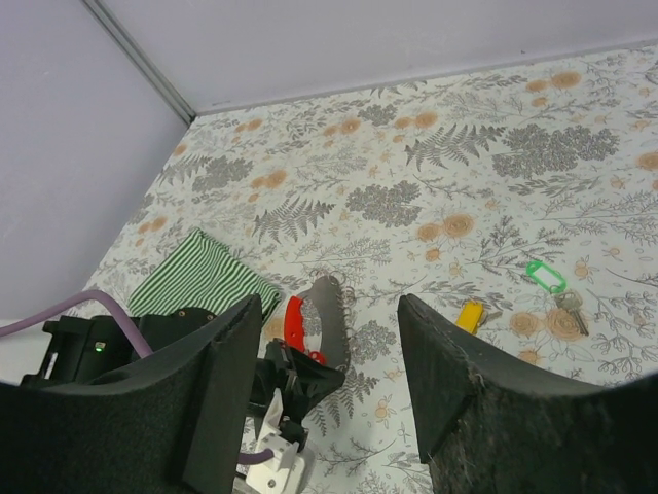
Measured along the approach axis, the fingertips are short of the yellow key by 0.160 meters.
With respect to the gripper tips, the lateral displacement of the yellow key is 0.159 meters right.
